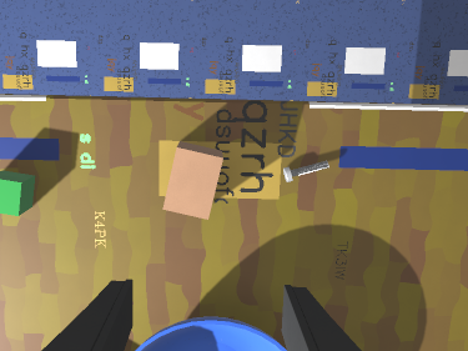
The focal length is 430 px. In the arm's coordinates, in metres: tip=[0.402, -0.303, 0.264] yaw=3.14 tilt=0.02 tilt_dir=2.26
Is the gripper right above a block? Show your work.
Block: pixel (194, 180)
Where the gripper would land: (207, 181)
Offset right in the picture ≈ -0.009 m
Offset up in the picture ≈ 0.001 m
Picture right, in the arm's axes = (cos(yaw), sin(yaw)) = (cos(3.14), sin(3.14)) = (-1.000, 0.002)
Picture up, in the arm's axes = (-sin(yaw), cos(yaw)) = (-0.002, -1.000)
Move = offset right × picture right + offset up × picture up = -0.009 × (-1.000, 0.002) + 0.001 × (-0.002, -1.000) = (0.009, -0.001) m
New position = tip + move = (0.402, -0.303) + (0.009, -0.001) = (0.411, -0.304) m
Distance to move = √(0.009² + (-0.001)²) = 0.009 m
Lined up (within 0.02 m)? 0.009 < 0.02, so yes
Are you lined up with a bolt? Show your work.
Bolt: pixel (303, 170)
Where the gripper would land: (207, 181)
Offset right in the picture ≈ 0.074 m
Offset up in the picture ≈ 0.004 m
Picture right, in the arm's axes = (cos(yaw), sin(yaw)) = (cos(3.14), sin(3.14)) = (-1.000, 0.002)
Picture up, in the arm's axes = (-sin(yaw), cos(yaw)) = (-0.002, -1.000)
Move = offset right × picture right + offset up × picture up = 0.074 × (-1.000, 0.002) + 0.004 × (-0.002, -1.000) = (-0.074, -0.004) m
New position = tip + move = (0.402, -0.303) + (-0.074, -0.004) = (0.328, -0.307) m
Distance to move = √((-0.074)² + (-0.004)²) = 0.074 m
Lined up (within 0.02 m)? 0.074 ≥ 0.02, so no
